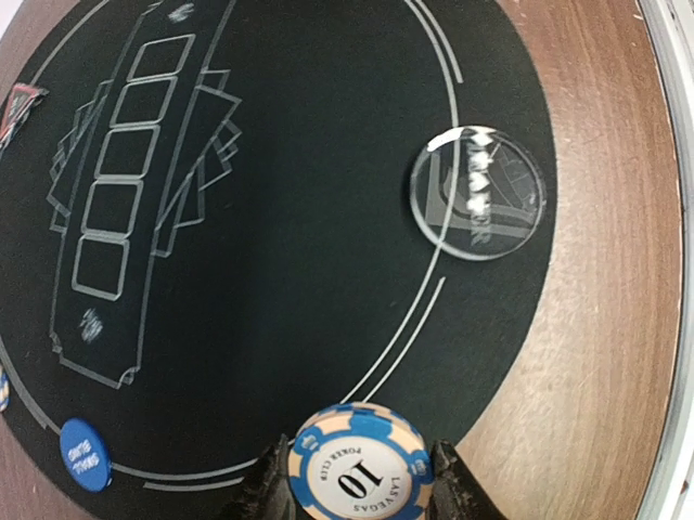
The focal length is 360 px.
How far from the camera would you say the spot at pixel 447,142 is in mm? Roughly is fine. about 156 millimetres
distance from camera to the spot at pixel 477,108 in mm? Roughly is fine. about 160 millimetres
Tell me the distance between the spot at pixel 291,356 and the spot at pixel 90,259. Measure in mm. Roughly is fine. about 142 millimetres
Is the gap between the camera and the spot at pixel 291,356 smaller than 100 millimetres? no
